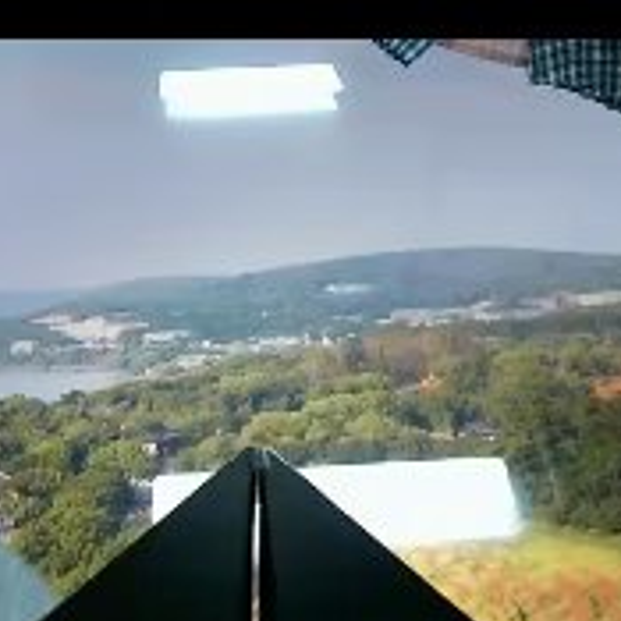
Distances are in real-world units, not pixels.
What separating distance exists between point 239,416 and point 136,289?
0.151 m

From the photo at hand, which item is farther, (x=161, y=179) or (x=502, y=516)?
(x=161, y=179)

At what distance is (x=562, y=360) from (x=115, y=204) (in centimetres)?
40.2

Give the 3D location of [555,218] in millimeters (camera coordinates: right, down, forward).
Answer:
(208, -78, 720)

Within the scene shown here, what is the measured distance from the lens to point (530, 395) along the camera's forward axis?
608 millimetres

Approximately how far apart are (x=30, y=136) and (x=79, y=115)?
0.050 metres

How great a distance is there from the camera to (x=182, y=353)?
0.613 m

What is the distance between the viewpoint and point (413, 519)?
0.539 m

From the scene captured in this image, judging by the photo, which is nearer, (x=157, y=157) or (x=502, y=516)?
(x=502, y=516)

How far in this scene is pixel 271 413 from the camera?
1.927 ft

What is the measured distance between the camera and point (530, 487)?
0.559 meters

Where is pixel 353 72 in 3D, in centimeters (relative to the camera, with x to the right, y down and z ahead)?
(3.8, -21.8, 77.5)

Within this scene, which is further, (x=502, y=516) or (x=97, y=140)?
(x=97, y=140)

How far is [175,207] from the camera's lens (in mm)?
728

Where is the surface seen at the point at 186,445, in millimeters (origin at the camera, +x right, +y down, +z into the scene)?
(-88, 95, 567)

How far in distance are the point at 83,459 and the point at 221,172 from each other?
314 mm

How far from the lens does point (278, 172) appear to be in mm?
738

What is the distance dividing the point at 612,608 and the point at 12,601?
1.232ft

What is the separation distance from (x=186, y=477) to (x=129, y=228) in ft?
0.839

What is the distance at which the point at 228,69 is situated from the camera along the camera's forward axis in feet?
2.566

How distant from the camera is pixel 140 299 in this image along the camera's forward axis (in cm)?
65.2
